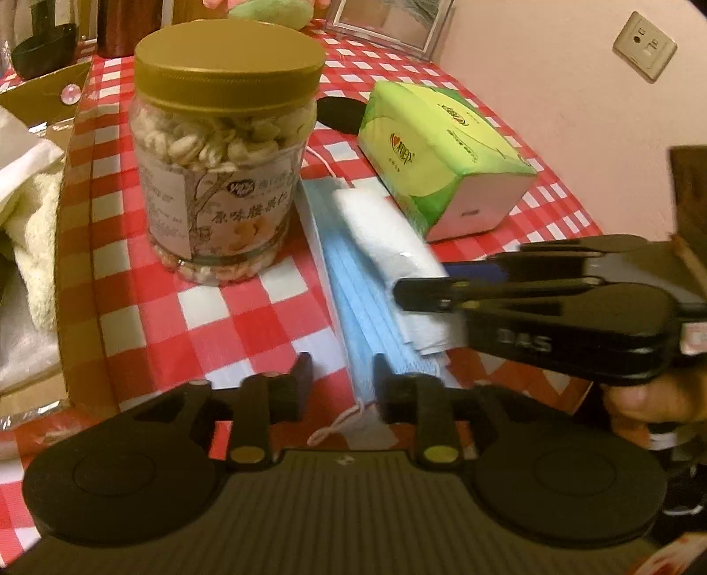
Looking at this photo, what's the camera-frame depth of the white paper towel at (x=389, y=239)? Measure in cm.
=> 18.5 cm
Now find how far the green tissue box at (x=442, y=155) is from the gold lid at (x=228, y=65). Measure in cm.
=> 15.2 cm
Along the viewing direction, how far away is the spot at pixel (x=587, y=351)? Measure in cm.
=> 8.1 cm
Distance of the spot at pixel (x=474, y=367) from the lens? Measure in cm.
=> 20.6 cm
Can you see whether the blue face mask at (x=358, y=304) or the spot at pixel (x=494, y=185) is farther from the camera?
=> The spot at pixel (x=494, y=185)
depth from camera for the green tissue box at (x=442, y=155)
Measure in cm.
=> 20.4 cm
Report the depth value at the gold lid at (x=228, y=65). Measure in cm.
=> 9.8 cm
